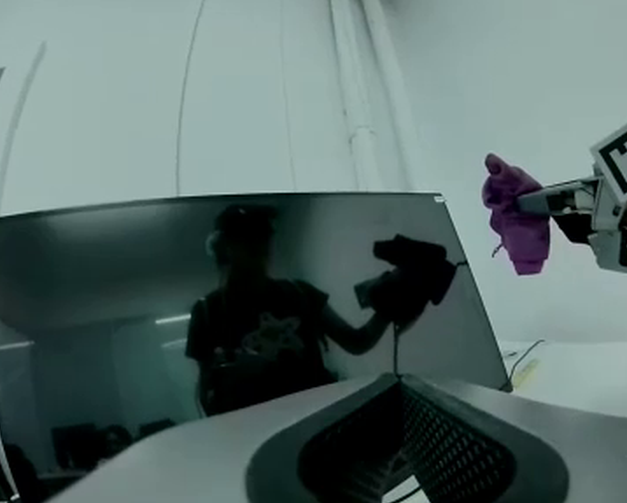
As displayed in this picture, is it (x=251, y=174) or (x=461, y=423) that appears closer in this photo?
(x=461, y=423)

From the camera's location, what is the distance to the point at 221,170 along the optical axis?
0.710m

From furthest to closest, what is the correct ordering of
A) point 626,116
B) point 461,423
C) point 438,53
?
point 438,53, point 626,116, point 461,423

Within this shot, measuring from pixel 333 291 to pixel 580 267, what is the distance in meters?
0.800

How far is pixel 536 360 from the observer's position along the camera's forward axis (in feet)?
1.792

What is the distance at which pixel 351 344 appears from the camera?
0.296 meters

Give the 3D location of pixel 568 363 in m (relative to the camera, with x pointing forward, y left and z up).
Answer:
(0.457, -0.649, -0.323)

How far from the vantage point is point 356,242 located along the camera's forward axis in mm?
343

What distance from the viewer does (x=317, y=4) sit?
3.166 feet

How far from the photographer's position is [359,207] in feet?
1.190

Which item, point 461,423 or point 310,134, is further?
point 310,134

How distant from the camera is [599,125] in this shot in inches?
17.00

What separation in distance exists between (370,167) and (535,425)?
2.602 feet

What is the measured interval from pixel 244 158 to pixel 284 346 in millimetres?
602

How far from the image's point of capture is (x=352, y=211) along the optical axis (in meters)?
0.358

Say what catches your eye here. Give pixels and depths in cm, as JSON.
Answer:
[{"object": "cloth", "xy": [517, 216], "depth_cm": 27.7}, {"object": "monitor", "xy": [225, 321], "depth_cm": 27.0}]

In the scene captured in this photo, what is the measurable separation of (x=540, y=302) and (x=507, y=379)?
0.544 metres

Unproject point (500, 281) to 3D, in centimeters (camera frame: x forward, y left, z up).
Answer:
(78.2, -65.5, -11.6)
